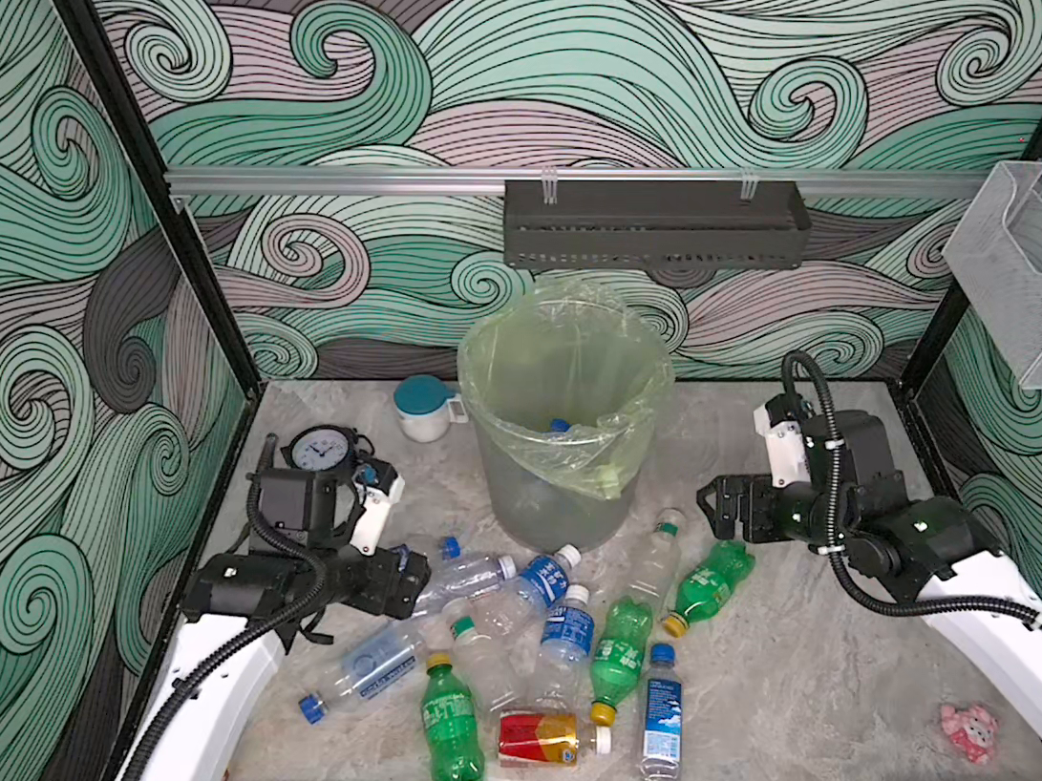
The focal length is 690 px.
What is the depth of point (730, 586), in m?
0.937
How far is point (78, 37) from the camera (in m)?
0.814
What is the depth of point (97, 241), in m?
0.867
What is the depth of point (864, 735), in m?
0.848
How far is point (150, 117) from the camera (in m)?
0.917
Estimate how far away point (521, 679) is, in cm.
87.7
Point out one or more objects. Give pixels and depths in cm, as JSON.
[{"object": "green bottle yellow cap", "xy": [618, 654], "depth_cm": 85.1}, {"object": "Pocari Sweat bottle", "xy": [568, 636], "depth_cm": 87.3}, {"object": "clear bottle green band", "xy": [491, 676], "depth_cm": 89.2}, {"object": "teal lid white jar", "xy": [426, 406], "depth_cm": 110.3}, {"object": "green Sprite bottle yellow cap", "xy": [449, 711], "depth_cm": 80.8}]
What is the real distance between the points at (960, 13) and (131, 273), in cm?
109.8
